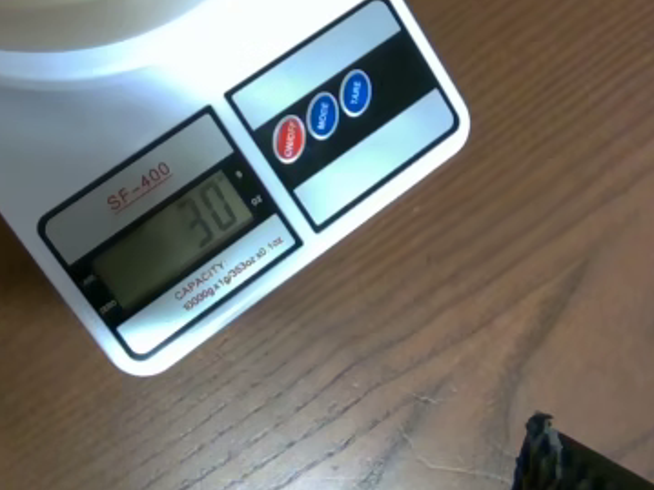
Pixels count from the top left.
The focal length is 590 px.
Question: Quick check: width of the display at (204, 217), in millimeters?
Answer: 20 millimeters.

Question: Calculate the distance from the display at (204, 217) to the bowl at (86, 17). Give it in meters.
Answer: 0.084 meters.

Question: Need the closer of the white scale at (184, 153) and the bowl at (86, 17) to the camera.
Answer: The bowl.

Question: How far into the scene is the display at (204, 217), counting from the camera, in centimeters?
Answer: 19.2 centimeters.

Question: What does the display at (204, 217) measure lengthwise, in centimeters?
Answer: 5.1 centimeters.

